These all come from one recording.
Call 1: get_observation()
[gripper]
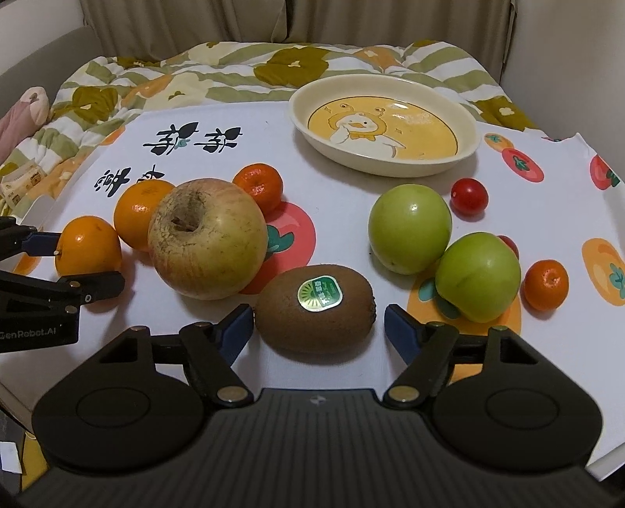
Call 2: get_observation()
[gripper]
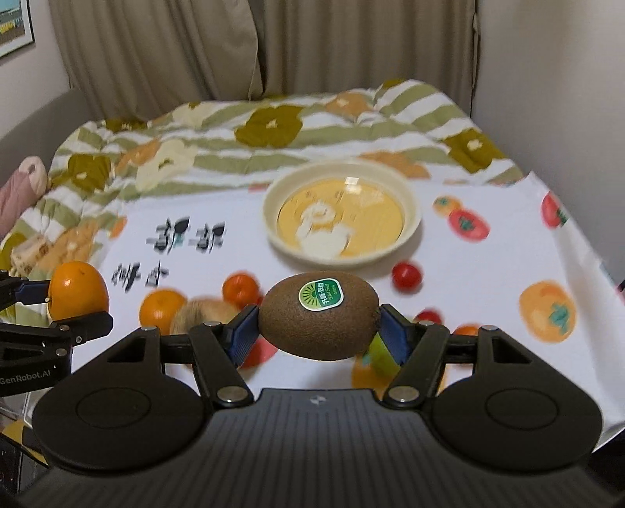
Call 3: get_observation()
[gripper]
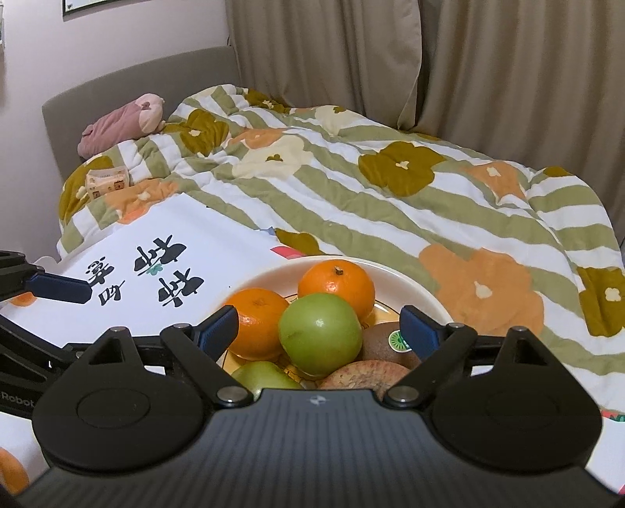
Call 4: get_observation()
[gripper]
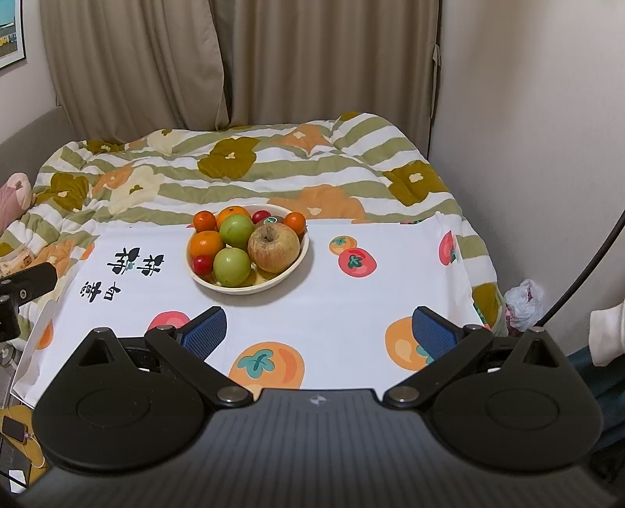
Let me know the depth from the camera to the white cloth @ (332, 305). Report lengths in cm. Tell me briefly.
The scene depth at the white cloth @ (332, 305) is 39.1 centimetres.
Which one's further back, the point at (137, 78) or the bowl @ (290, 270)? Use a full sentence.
Of the point at (137, 78) and the bowl @ (290, 270), the camera is farther from the point at (137, 78).
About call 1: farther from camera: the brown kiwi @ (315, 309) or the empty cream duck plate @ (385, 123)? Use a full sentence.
Comparing the empty cream duck plate @ (385, 123) and the brown kiwi @ (315, 309), the more distant object is the empty cream duck plate.
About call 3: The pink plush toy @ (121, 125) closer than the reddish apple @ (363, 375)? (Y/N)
N
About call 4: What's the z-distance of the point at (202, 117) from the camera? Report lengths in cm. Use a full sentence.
The camera sees the point at (202, 117) at a depth of 123.4 centimetres.
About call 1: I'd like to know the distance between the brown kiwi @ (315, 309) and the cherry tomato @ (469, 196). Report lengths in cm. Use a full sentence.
Measured point to point, the brown kiwi @ (315, 309) and the cherry tomato @ (469, 196) are 16.0 centimetres apart.
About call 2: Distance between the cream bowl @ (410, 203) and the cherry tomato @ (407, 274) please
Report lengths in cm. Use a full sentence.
The real-world distance between the cream bowl @ (410, 203) and the cherry tomato @ (407, 274) is approximately 11.1 centimetres.
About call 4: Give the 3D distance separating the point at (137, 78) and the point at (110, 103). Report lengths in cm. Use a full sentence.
The point at (137, 78) and the point at (110, 103) sit about 25.3 centimetres from each other.
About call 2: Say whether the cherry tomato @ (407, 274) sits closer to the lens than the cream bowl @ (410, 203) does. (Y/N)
Y
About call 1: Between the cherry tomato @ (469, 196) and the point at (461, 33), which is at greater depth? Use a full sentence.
In terms of distance to the camera, between the cherry tomato @ (469, 196) and the point at (461, 33) the larger belongs to the point at (461, 33).
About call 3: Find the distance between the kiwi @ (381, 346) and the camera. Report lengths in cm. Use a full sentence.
The picture puts the kiwi @ (381, 346) at a depth of 18.0 centimetres.
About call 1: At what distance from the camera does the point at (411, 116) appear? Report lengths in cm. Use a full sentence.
Seen from the camera, the point at (411, 116) lies at a depth of 30.7 centimetres.
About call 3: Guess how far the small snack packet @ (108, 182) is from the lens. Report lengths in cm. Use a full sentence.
The distance from the camera to the small snack packet @ (108, 182) is 74.6 centimetres.
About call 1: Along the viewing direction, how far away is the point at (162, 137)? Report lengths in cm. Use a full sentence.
The point at (162, 137) appears at a camera distance of 30.4 centimetres.
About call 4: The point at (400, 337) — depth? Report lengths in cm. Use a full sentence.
The distance between the camera and the point at (400, 337) comes out to 34.9 centimetres.
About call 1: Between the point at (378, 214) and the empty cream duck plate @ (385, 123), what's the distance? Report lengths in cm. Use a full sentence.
Going straight from the point at (378, 214) to the empty cream duck plate @ (385, 123) covers 17.0 centimetres.
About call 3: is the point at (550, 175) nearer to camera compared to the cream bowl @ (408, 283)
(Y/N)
N
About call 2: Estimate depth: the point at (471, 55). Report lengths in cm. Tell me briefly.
The scene depth at the point at (471, 55) is 102.0 centimetres.
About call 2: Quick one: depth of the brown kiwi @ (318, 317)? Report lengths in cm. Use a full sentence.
The camera sees the brown kiwi @ (318, 317) at a depth of 11.8 centimetres.
